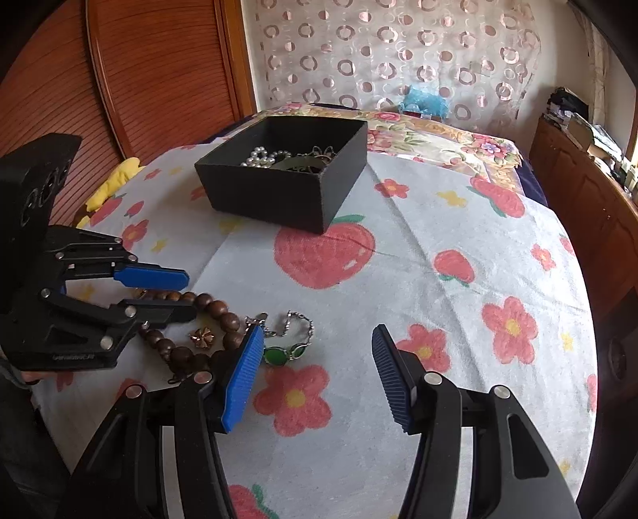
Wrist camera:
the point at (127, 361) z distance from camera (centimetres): 13.7
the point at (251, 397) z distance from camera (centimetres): 12.6
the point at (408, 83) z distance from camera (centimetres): 139.5
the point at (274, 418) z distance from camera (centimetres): 11.7
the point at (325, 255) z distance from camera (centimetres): 18.5
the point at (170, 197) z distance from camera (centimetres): 26.7
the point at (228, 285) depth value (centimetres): 17.5
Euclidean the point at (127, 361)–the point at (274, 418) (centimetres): 12.5
